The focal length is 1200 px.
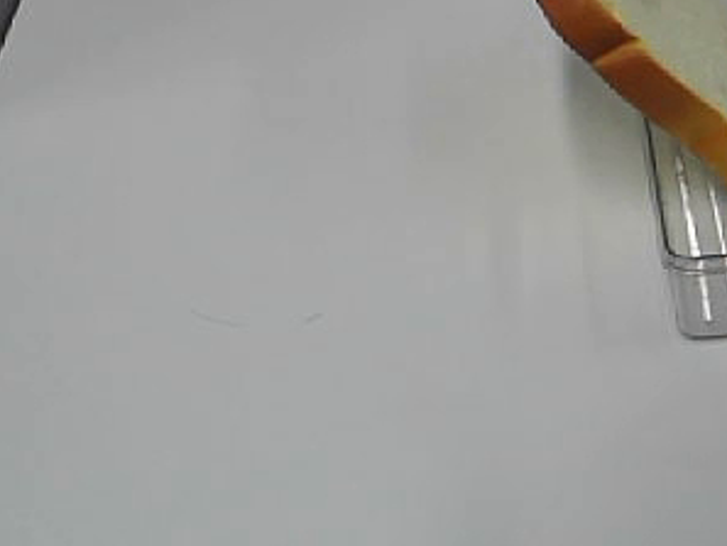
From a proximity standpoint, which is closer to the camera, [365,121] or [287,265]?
[287,265]

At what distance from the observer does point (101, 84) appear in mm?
604

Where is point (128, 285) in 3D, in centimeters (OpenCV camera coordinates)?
(-9.4, 0.5, 51.0)

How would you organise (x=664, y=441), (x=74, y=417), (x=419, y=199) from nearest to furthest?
(x=664, y=441)
(x=74, y=417)
(x=419, y=199)

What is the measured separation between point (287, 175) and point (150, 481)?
157 mm

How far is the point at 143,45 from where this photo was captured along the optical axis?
2.033 ft

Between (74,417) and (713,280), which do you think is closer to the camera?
(713,280)

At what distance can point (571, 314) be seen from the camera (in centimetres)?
45.5

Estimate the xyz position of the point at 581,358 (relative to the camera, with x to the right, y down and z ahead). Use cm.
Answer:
(8.0, 3.2, 44.0)

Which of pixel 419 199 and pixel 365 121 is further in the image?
pixel 365 121

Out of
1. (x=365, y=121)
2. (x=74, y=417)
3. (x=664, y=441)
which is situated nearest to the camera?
(x=664, y=441)

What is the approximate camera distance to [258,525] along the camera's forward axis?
0.420 metres

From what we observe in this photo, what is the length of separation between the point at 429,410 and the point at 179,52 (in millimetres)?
259

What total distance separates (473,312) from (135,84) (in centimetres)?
22.6

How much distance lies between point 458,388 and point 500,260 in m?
0.064

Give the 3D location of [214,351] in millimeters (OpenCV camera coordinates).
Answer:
(-57, 30, 478)

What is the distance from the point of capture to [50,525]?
438 mm

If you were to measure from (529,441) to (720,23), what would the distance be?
20.5 centimetres

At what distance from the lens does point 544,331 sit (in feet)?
1.484

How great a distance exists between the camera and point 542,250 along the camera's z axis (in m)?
0.480

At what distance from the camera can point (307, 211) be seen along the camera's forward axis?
0.520 metres

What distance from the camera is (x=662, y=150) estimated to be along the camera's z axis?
0.496m

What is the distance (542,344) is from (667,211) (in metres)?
0.076
